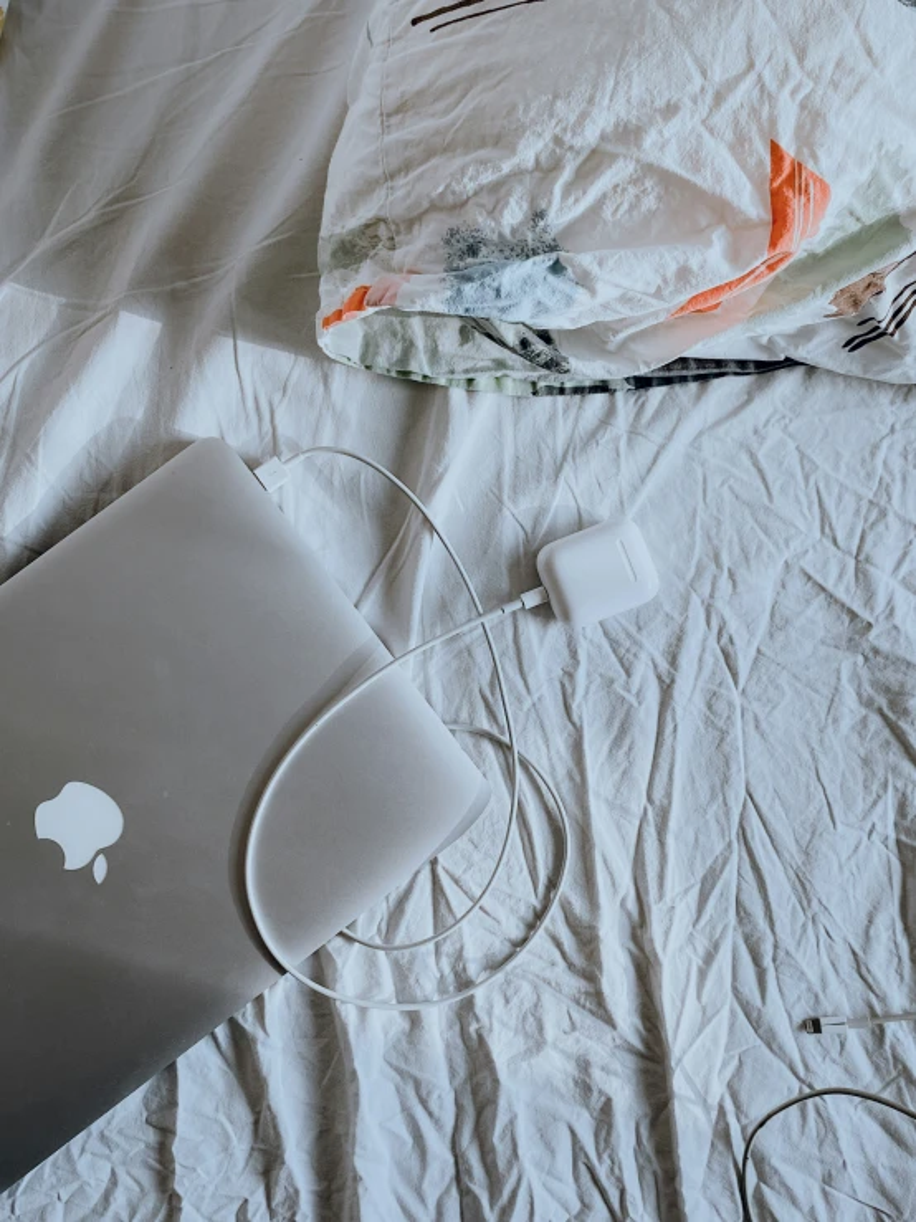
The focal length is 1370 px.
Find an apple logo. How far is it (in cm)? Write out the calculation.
Pixel: (81, 825)
Edge pixels: (62, 789), (106, 873)
Span in pixels = √((106 − 62)² + (873 − 789)²) = 95 px
Actual span ≈ 4.7 cm
Depth = focal length × actual span / span in pixels = 1370 × 4.7 / 95 = 67.8 cm
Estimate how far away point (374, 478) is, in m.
0.783
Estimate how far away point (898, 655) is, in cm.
77.3
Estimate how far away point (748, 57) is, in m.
0.598
